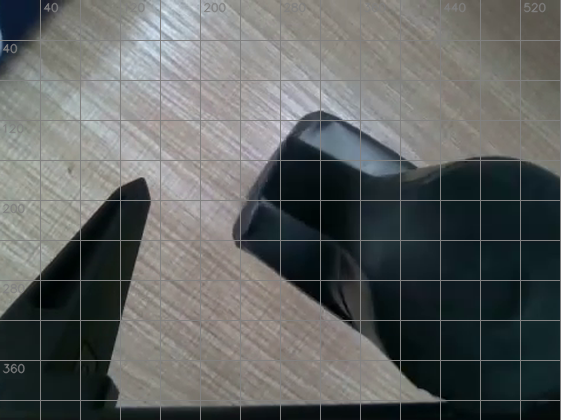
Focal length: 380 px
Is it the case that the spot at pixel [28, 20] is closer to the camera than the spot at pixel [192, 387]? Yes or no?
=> yes
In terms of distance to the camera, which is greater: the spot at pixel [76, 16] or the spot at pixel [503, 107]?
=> spot at pixel [503, 107]
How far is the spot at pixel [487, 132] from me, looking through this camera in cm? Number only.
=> 21.4
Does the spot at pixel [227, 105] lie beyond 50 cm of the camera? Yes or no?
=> no
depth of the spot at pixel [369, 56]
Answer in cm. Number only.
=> 20.2
